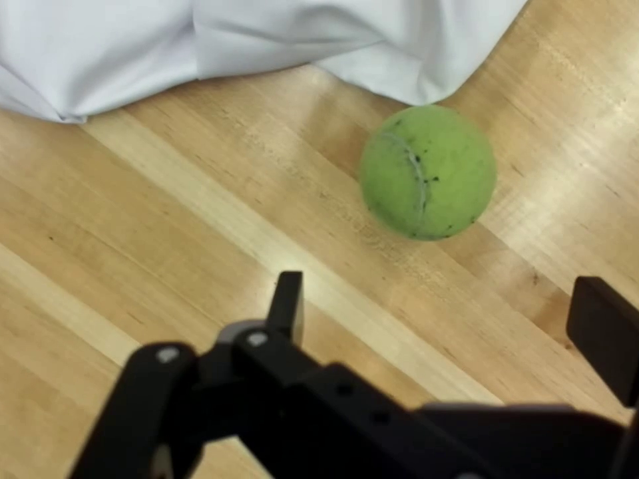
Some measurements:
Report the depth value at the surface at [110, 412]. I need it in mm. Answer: roughly 90 millimetres
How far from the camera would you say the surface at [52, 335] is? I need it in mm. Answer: roughly 357 millimetres
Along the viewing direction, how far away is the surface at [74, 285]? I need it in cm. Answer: roughly 33.8 centimetres
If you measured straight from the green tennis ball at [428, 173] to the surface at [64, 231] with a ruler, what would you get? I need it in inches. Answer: roughly 9.6 inches
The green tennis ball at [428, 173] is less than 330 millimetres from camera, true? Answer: yep
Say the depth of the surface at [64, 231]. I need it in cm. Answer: roughly 32.5 centimetres
